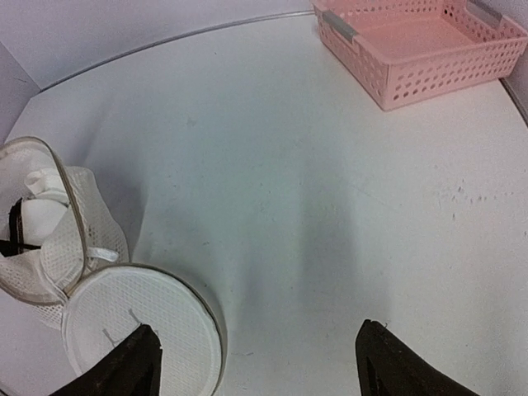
Query: Which direction, right or left, would you tug the lid to get it farther from the middle of the image?
Result: left
Query: Is the statement 'the lid is to the left of the gripper, as the camera sees it' false or true?
Result: true
Query: If the photo were mistakenly rotated 180 degrees and then flipped left-to-right, which side of centre would the laundry bag at <41, 272> be on, left or right?
Result: left
